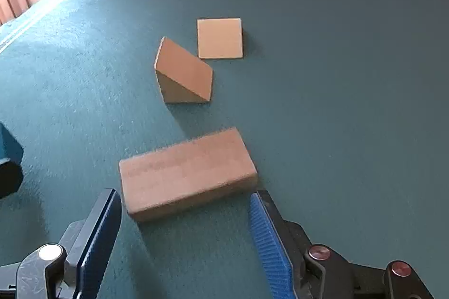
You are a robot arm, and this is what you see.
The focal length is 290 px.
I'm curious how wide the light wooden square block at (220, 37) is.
3.0 centimeters
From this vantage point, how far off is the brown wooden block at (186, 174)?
12.6 centimeters
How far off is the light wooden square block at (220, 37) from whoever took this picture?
19.1 centimeters
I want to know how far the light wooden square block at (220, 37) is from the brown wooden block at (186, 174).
10.5 centimeters
